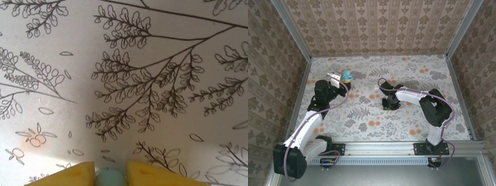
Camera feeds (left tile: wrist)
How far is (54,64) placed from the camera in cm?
8.0

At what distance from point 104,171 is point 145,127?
2.5 cm

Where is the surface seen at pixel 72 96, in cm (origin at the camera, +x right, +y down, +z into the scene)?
(-2.0, 0.2, 8.5)

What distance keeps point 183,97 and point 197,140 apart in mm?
19

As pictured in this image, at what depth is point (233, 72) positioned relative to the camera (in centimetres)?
7.3

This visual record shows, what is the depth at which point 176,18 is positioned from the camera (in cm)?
6.9

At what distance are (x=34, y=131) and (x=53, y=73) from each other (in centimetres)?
3.1

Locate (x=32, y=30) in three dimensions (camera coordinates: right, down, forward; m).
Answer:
(-0.033, -0.022, 0.075)

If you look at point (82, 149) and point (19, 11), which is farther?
point (82, 149)

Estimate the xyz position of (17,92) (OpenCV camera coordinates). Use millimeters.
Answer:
(-44, 0, 87)

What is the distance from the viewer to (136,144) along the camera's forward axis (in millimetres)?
90

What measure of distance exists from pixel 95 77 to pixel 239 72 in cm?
4.9

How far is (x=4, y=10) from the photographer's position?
73mm

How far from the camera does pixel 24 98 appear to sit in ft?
0.289

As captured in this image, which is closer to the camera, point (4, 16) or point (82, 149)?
point (4, 16)

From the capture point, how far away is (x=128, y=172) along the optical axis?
0.085 metres

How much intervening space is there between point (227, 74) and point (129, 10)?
38 mm

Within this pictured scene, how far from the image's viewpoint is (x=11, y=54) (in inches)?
3.16

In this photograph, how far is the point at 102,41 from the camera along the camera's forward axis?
0.243ft
